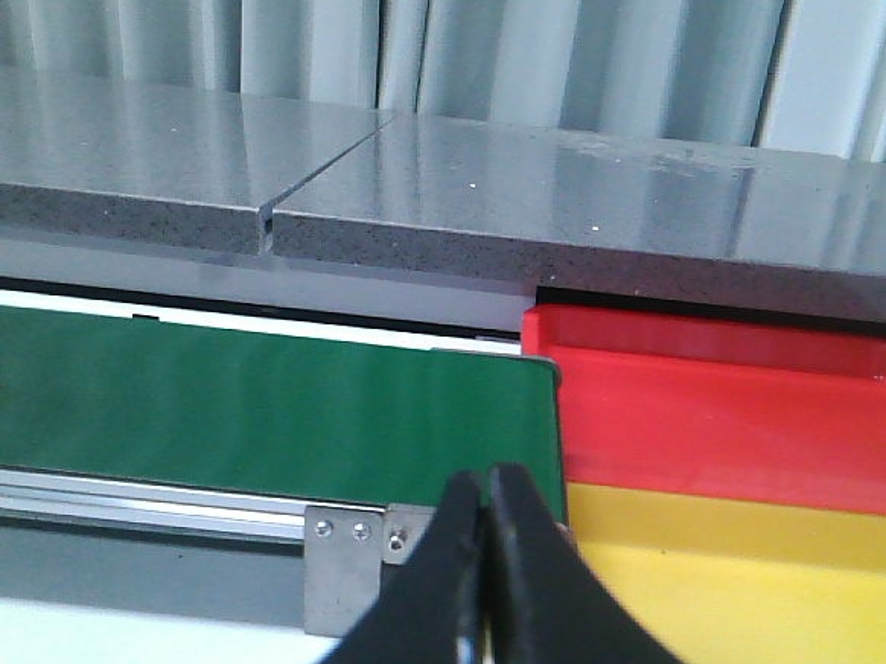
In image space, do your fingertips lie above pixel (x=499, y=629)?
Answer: Yes.
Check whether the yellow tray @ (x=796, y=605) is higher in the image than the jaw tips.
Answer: No.
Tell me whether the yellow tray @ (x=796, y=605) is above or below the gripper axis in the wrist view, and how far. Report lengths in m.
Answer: Down 0.190 meters.
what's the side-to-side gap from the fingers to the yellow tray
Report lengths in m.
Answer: Right 0.150 meters.
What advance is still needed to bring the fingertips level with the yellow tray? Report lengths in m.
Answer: 0.203 meters.
